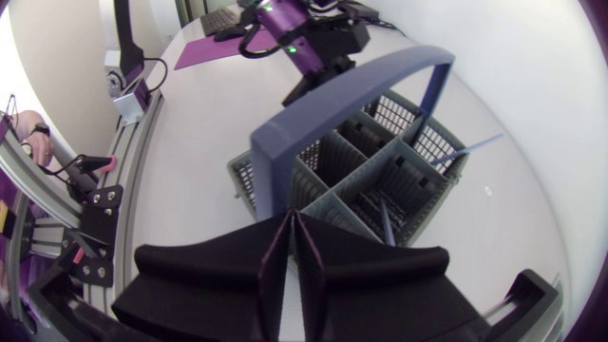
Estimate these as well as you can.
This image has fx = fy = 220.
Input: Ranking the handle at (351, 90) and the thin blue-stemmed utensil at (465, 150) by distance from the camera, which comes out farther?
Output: the thin blue-stemmed utensil
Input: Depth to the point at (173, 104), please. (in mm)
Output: 438mm
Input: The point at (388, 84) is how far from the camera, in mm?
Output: 93mm
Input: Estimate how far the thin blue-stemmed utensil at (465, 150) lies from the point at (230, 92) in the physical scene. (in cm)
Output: 45.0cm
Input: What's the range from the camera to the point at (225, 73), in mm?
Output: 504mm
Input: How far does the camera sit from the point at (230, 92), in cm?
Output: 44.9cm
